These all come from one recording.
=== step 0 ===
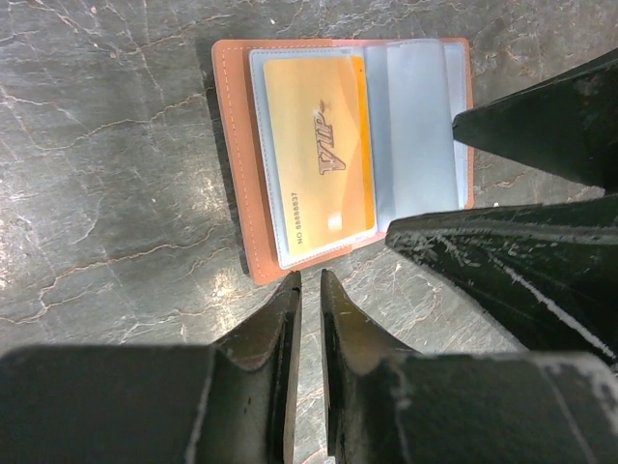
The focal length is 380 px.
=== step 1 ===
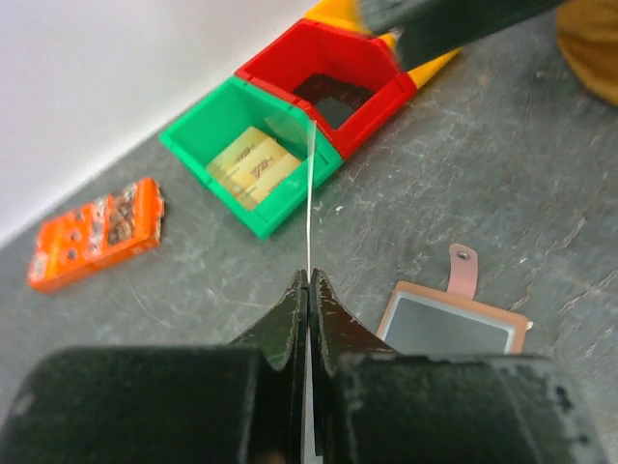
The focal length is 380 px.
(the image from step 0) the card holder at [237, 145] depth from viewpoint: 6.2 in
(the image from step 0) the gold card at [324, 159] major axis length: 3.4 in
